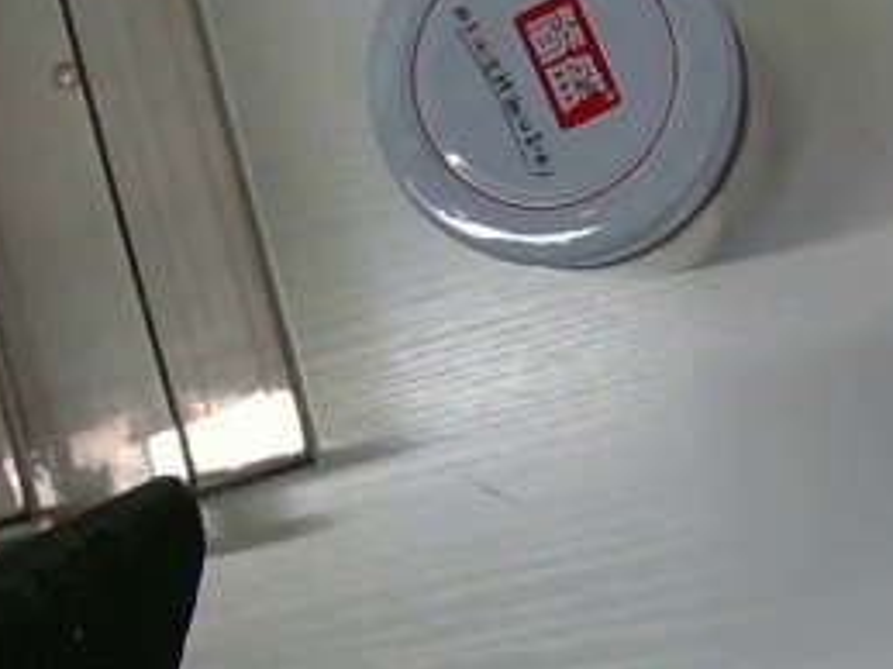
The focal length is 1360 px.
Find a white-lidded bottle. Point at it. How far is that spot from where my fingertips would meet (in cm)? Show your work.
Where the fingertips would meet: at (587, 513), depth ~ 14.9 cm
White-lidded bottle: at (560, 63), depth ~ 21.8 cm
Forward = object depth - fingertip depth = 21.8 - 14.9 = 6.9 cm
Right of the fingertips ~ -0.7 cm
Down from the fingertips ~ -6.3 cm
Straight-line distance = sqrt(forward**2 + right**2 + down**2) = sqrt(6.9**2 + (-0.7)**2 + (-6.3)**2) = 9.4 cm
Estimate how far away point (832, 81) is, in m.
0.304
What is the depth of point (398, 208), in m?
0.323
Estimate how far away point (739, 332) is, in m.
0.309
